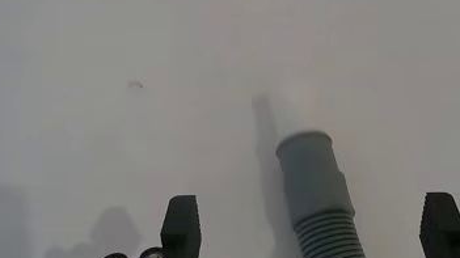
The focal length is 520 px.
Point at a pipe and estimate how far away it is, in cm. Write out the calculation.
Location: (336, 253)
Edge pixels: (299, 246), (354, 226)
Span in the image = √((354 − 299)² + (246 − 226)²) = 59 px
Physical span ≈ 2.2 cm
Depth = focal length × physical span / span in the image = 520 × 2.2 / 59 = 19.4 cm
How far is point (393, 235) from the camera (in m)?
0.211
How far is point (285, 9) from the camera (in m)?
0.254
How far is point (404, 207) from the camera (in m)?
0.216
